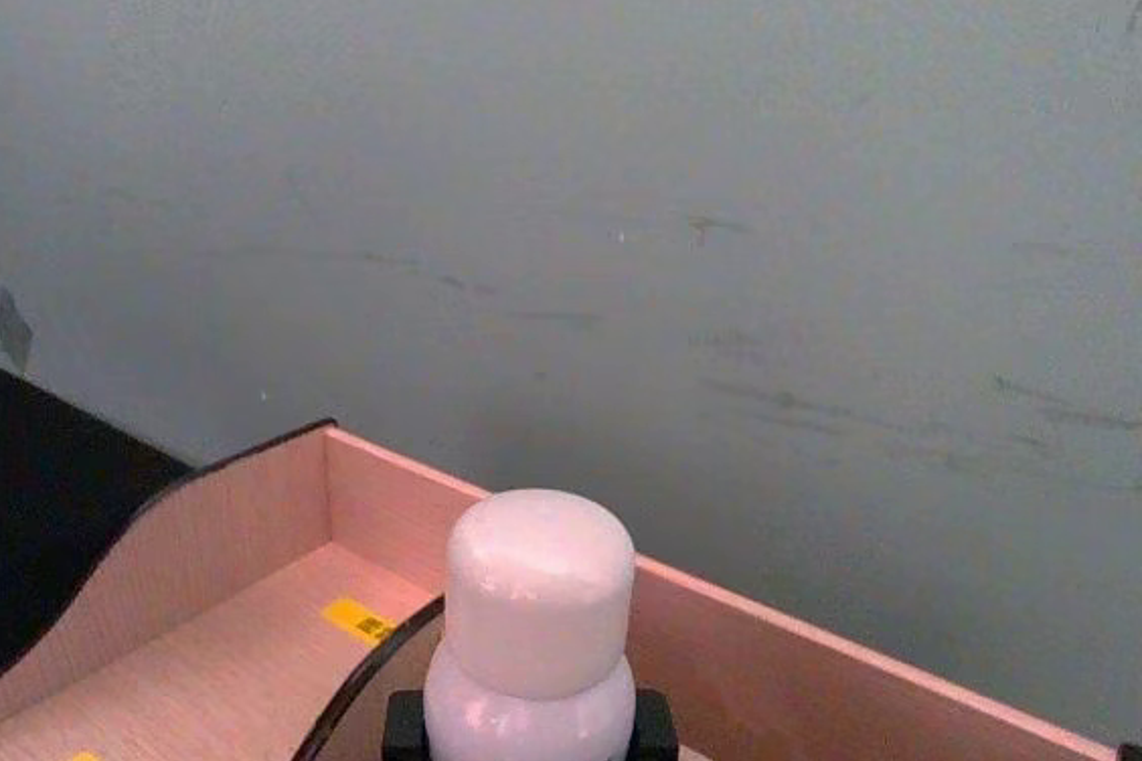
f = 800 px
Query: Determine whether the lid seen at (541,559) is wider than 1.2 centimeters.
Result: yes
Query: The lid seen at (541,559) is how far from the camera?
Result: around 12 centimeters
